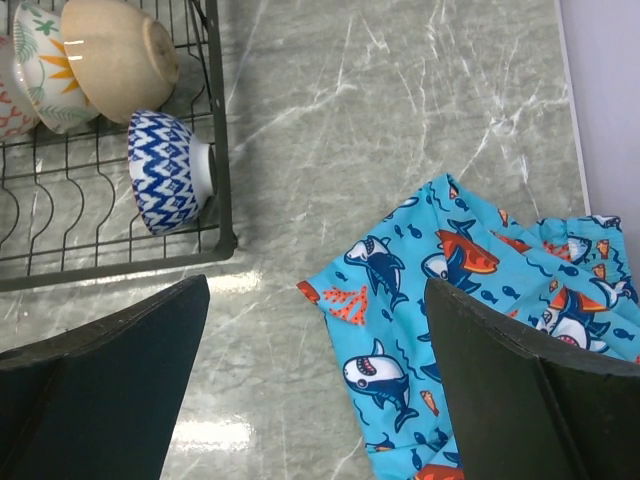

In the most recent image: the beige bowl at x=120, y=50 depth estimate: 346 millimetres
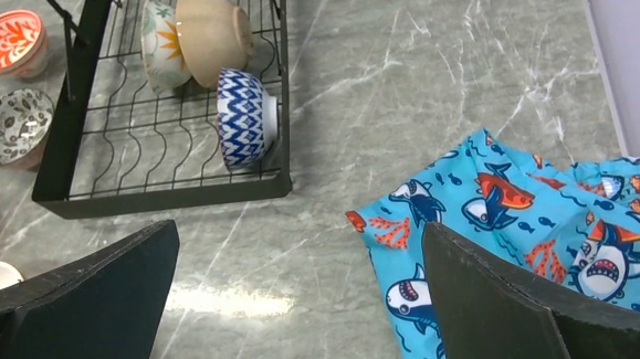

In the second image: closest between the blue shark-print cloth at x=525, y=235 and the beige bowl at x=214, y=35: the blue shark-print cloth
